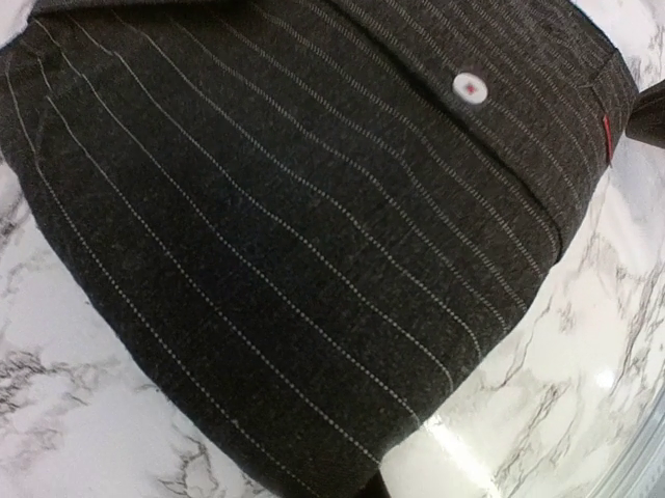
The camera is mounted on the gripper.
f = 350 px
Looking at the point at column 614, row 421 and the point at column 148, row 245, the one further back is the point at column 614, row 421.
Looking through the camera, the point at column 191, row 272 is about 96 millimeters away.
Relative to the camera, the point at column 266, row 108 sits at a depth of 109 millimeters.
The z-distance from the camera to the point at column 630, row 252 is 174 millimeters.
